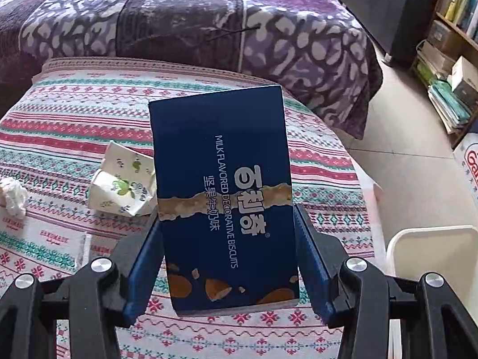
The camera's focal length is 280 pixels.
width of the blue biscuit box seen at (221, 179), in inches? 2.1 inches
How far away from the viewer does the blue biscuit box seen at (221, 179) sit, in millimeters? 104 millimeters
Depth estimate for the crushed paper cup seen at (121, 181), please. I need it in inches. 11.4 inches
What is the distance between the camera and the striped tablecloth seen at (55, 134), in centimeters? 35.3 centimeters
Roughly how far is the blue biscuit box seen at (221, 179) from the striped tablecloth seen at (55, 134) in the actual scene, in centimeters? 35.9 centimeters
